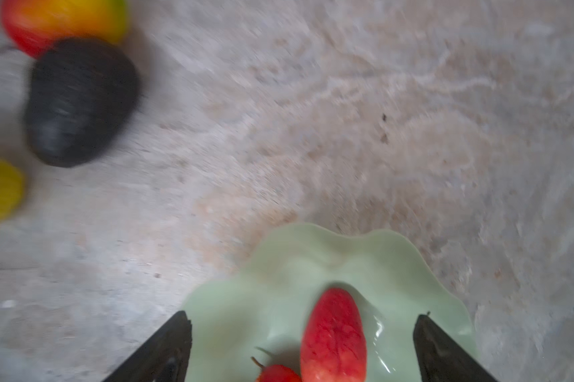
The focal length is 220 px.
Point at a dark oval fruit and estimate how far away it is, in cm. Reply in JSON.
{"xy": [85, 82], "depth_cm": 15.8}
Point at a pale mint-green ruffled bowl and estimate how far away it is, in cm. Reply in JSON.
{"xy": [248, 313], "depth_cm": 18.9}
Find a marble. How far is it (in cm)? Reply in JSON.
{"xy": [430, 112], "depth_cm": 21.9}
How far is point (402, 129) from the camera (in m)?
0.216
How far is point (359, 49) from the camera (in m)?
0.211
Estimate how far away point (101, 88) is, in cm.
16.1
